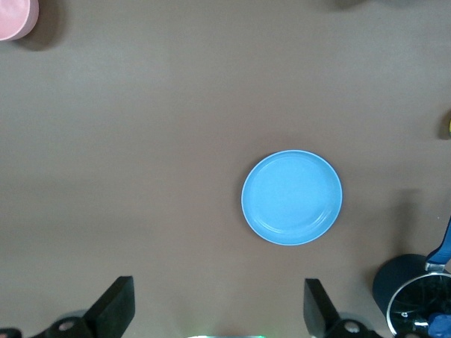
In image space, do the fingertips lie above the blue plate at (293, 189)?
no
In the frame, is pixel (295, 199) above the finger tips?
yes
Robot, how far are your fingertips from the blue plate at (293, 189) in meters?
0.437m
